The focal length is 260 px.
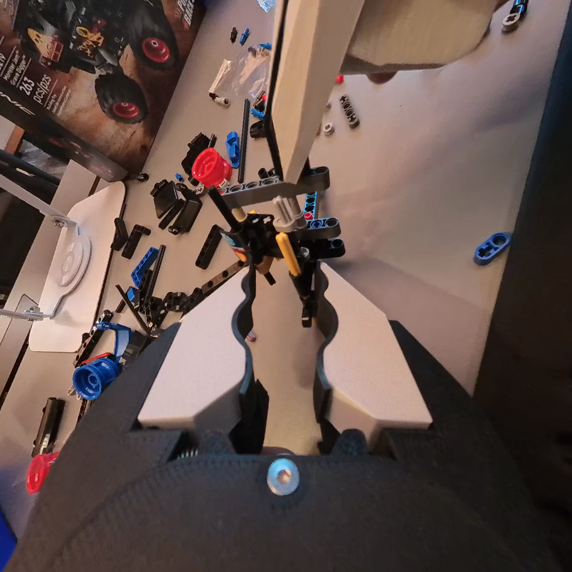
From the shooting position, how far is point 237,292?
10.8 centimetres

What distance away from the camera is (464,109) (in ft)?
0.51

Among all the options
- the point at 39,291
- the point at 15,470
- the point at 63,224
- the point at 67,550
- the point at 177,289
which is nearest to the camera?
the point at 67,550

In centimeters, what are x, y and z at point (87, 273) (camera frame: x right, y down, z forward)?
(-24.9, -1.5, 33.0)

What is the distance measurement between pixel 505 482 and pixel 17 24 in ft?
1.37

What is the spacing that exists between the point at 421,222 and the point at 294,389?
12.1 cm

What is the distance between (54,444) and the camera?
26.7 cm

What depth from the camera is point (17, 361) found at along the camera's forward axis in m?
0.38

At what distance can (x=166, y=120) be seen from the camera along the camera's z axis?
1.129 feet

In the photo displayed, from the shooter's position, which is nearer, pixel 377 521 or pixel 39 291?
pixel 377 521

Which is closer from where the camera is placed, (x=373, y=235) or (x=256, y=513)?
(x=256, y=513)

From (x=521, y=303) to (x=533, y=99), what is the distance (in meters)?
0.11

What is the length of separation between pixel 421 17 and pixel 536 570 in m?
0.13

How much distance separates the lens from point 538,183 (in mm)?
116

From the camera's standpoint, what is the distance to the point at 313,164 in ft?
0.66

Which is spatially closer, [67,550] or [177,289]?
[67,550]

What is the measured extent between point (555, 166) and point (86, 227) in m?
0.47

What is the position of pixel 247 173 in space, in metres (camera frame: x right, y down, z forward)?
(-0.034, -0.098, 0.234)

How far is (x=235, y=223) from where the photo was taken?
0.13 metres

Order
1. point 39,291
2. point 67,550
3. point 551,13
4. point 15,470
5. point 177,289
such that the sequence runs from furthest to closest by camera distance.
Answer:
point 39,291 > point 15,470 > point 177,289 > point 551,13 > point 67,550

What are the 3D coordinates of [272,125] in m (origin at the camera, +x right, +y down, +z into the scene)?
(-0.006, -0.065, 0.109)

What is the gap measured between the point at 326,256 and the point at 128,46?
1.169ft

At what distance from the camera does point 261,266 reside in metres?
0.14
